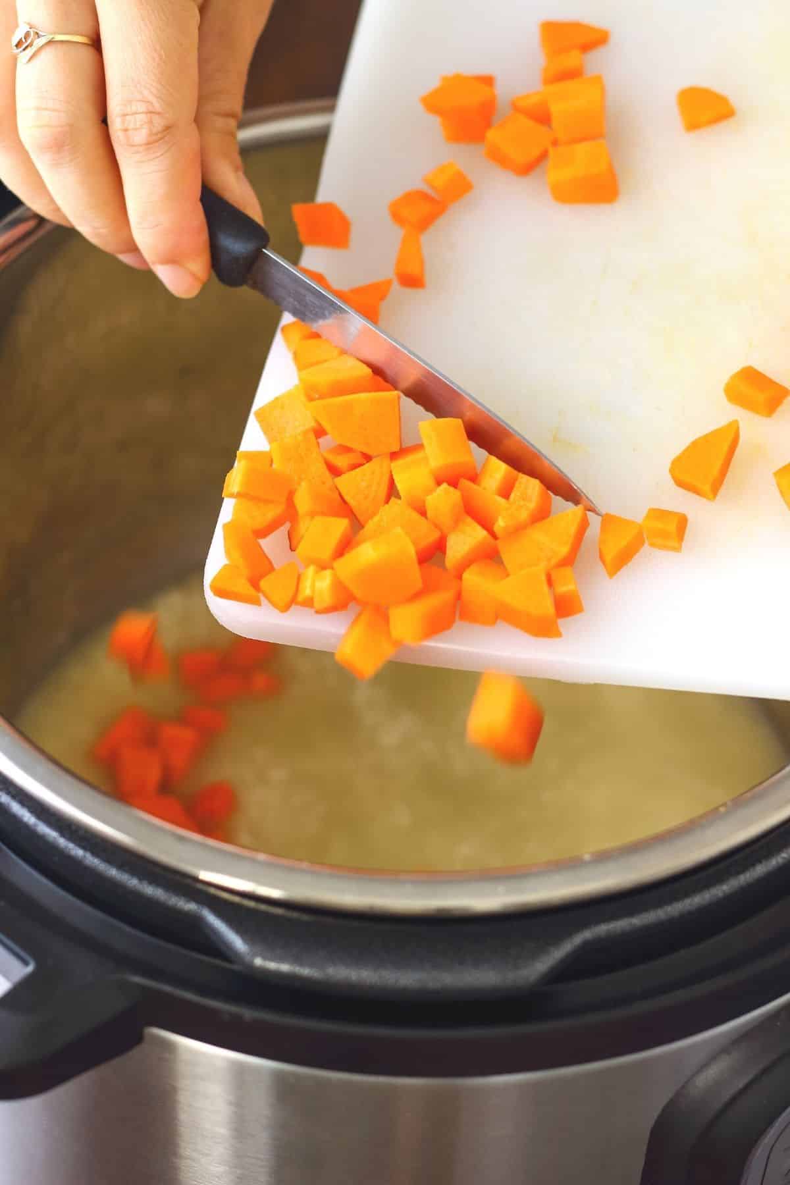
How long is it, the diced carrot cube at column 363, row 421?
20 mm.
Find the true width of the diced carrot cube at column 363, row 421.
14 mm.
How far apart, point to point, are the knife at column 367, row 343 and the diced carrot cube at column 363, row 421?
22 mm.
